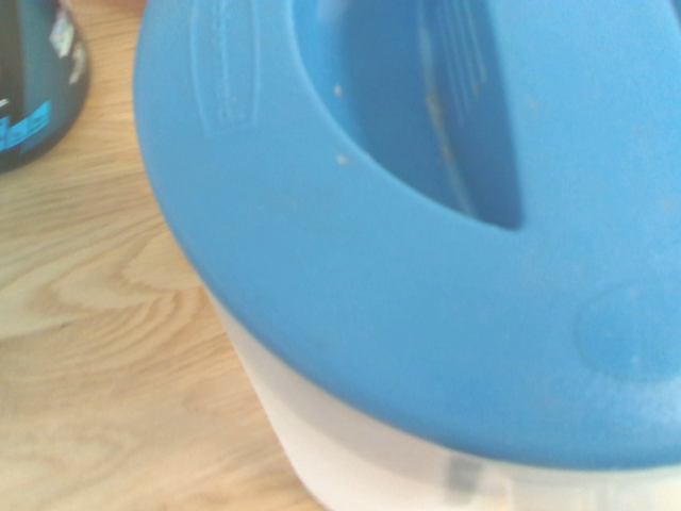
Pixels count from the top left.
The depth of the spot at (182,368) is 318 millimeters.
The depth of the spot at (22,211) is 343 millimeters.
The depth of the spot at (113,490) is 298 millimeters.
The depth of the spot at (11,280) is 327 millimeters.
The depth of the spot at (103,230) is 345 millimeters.
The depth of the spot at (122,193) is 353 millimeters.
